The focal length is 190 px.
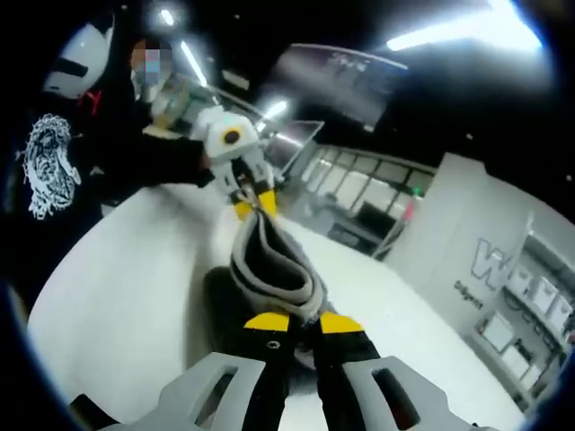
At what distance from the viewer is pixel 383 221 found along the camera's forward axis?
355.6 centimetres

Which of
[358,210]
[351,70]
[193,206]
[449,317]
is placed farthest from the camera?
[358,210]

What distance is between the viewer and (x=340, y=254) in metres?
0.719

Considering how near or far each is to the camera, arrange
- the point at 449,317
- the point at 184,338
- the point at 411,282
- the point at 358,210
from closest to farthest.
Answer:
the point at 184,338, the point at 449,317, the point at 411,282, the point at 358,210

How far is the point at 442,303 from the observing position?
1817 mm

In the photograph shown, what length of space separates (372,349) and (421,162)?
425.1cm

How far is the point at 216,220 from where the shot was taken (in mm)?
401

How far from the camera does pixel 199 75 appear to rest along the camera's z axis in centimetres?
366.7

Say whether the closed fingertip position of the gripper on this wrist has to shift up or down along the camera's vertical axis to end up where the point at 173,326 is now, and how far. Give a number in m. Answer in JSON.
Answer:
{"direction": "down", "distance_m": 0.045}

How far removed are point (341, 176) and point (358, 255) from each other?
466.6 centimetres

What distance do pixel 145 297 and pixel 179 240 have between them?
13.5cm

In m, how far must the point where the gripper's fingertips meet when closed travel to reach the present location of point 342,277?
0.406

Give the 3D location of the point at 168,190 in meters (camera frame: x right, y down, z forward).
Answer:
(-0.315, -0.081, 0.372)

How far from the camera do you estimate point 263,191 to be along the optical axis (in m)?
0.260

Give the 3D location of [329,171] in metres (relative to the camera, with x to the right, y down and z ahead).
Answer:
(0.898, -1.615, 5.673)

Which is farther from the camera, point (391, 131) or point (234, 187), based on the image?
point (391, 131)

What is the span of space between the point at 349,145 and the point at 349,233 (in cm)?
367.0

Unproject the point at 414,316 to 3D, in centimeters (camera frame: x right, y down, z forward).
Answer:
(39.7, 32.0, 51.8)

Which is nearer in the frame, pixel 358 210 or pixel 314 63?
pixel 314 63

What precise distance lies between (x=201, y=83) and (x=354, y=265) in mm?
6152

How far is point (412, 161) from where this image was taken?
11.238 ft

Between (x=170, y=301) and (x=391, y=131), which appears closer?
(x=170, y=301)

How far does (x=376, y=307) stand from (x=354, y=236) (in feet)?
6.934

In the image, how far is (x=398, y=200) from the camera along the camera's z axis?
3576 millimetres

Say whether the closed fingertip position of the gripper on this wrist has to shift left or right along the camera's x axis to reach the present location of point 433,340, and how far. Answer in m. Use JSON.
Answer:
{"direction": "right", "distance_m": 0.403}

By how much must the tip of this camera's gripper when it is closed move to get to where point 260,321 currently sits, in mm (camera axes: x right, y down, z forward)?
(-32, -3, -35)

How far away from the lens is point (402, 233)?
2578 mm
